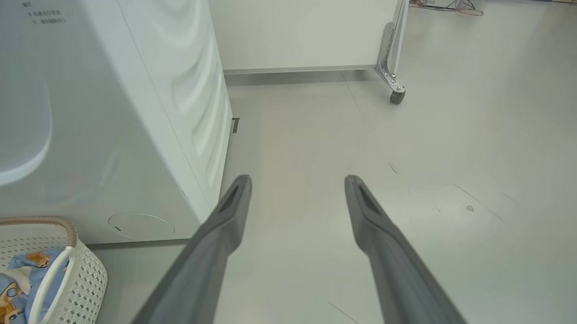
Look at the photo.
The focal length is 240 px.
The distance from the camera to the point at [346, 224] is 50.4 centimetres.
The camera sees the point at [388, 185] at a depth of 58.5 centimetres.
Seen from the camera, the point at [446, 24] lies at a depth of 154.4 centimetres.
